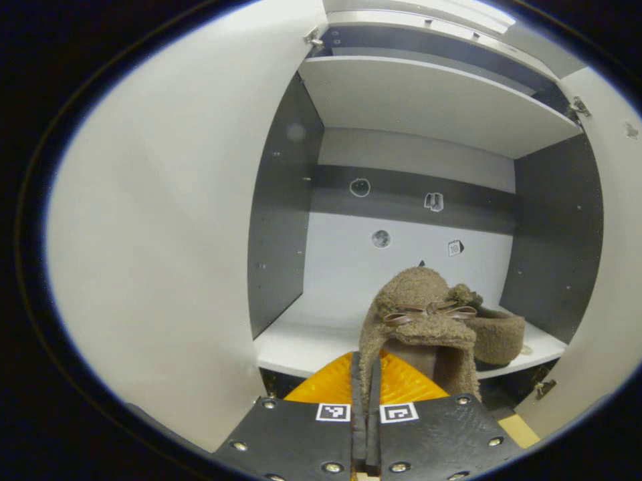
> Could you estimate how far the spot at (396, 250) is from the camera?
17.5 in
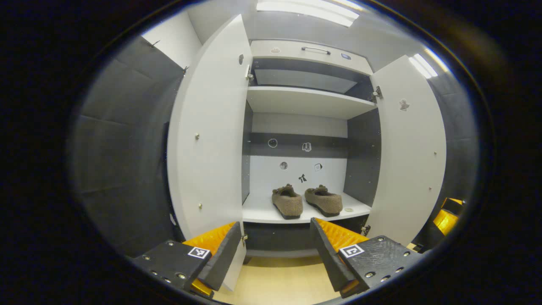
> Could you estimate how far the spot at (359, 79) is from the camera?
16.7 in
